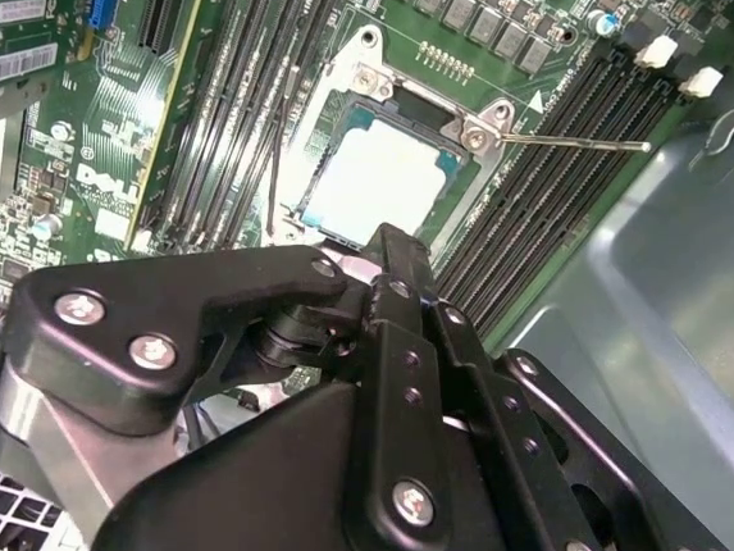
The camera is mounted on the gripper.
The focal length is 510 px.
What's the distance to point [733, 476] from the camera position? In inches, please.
5.1 in
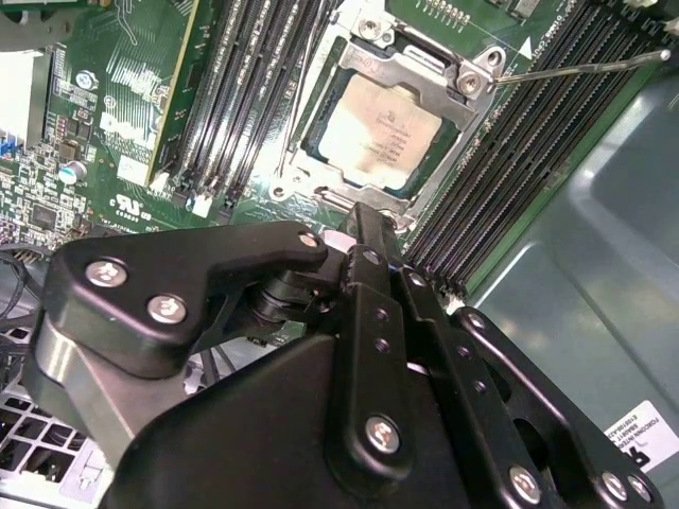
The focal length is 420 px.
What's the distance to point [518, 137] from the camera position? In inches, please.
7.4 in
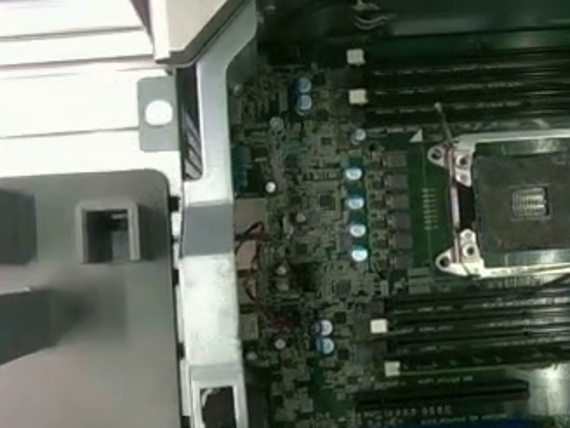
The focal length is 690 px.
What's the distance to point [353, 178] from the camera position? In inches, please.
13.9 in
